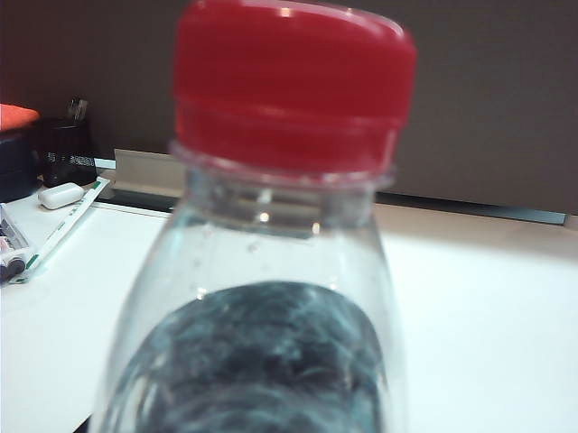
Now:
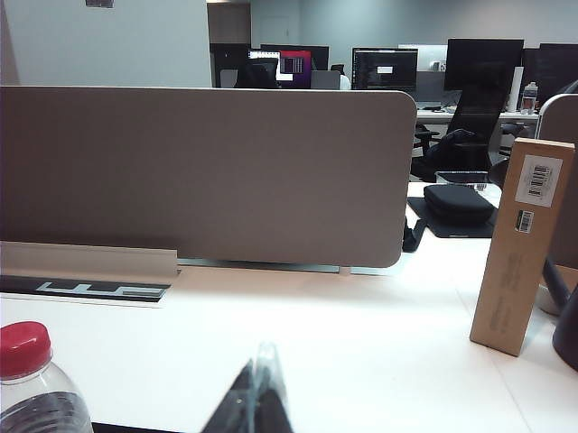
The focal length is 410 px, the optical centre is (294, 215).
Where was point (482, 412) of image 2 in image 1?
out of view
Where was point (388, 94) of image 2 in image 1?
out of view
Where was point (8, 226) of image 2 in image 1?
[130, 137]
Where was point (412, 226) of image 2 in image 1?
out of view
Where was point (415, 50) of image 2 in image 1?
out of view
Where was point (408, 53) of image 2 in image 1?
out of view
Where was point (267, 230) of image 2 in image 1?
[460, 153]
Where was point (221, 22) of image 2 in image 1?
out of view
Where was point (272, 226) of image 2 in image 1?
[468, 148]
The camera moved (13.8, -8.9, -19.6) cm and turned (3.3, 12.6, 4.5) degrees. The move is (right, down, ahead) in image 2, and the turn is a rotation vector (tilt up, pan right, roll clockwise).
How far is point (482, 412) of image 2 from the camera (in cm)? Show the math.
Same point in image 1: out of view, so can't triangulate
Depth ≈ 48.5 cm
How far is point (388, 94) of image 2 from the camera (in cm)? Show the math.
Same point in image 1: out of view, so can't triangulate
Depth ≈ 65.7 cm
